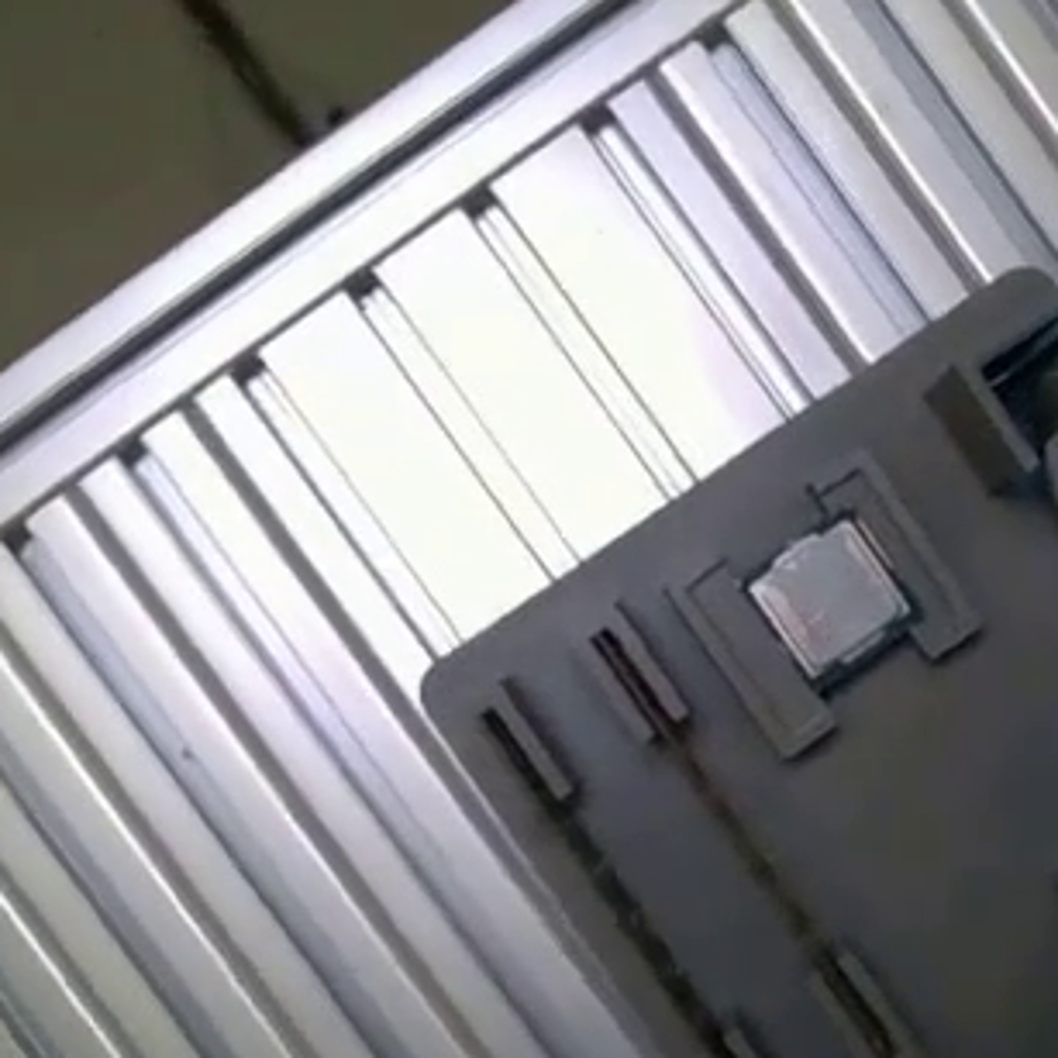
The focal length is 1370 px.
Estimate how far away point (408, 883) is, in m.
0.38
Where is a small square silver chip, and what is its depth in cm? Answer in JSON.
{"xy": [828, 597], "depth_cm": 35.9}
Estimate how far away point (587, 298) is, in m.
0.37
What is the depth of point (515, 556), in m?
0.38
